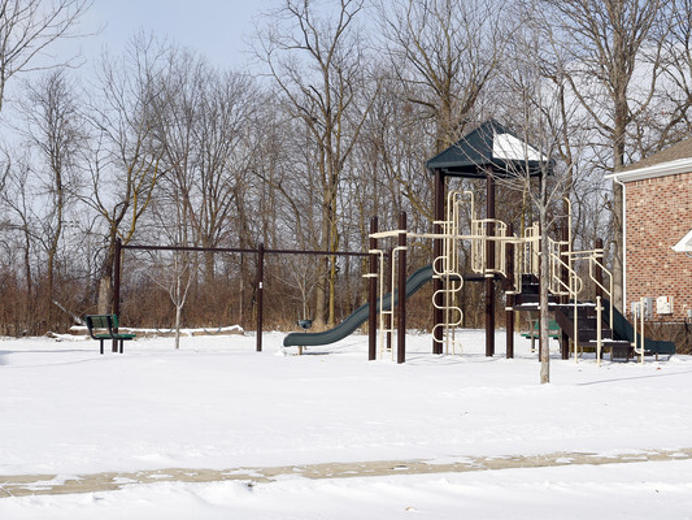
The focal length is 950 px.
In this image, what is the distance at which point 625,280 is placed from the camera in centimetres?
2705

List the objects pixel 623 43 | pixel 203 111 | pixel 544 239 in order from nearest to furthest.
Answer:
1. pixel 544 239
2. pixel 623 43
3. pixel 203 111

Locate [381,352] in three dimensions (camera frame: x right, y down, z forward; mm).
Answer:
(676, 1789, 18301)

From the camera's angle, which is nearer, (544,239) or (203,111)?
(544,239)

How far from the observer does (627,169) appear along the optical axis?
26.9 meters

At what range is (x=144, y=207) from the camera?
127 feet

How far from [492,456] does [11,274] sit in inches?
1103

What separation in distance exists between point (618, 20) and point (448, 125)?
6849mm

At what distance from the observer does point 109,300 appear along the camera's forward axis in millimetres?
36517

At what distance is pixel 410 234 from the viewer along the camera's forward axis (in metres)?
17.8

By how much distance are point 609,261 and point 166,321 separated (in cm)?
2272

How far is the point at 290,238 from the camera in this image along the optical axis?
43.3 m

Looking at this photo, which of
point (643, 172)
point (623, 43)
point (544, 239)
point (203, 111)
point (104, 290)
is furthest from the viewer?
point (203, 111)

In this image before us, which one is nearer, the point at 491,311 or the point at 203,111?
the point at 491,311

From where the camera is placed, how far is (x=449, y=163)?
20.1 m

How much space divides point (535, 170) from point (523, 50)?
10.1 feet

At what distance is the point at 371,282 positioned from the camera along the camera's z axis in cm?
1891

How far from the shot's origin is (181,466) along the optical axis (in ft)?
23.4

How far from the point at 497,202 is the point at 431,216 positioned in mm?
2786

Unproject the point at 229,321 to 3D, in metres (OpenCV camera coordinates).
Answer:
(-4.39, 2.32, 35.82)

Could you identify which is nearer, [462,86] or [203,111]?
[462,86]

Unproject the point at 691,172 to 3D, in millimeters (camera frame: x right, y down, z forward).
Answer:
(9193, -2333, 25049)

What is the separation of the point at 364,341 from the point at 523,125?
12617 mm
